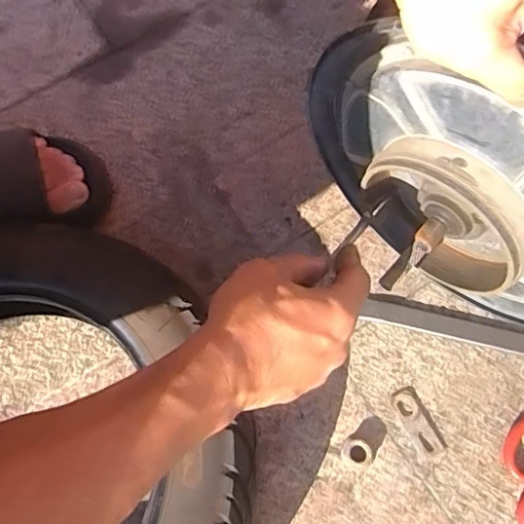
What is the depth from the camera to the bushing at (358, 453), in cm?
44.7
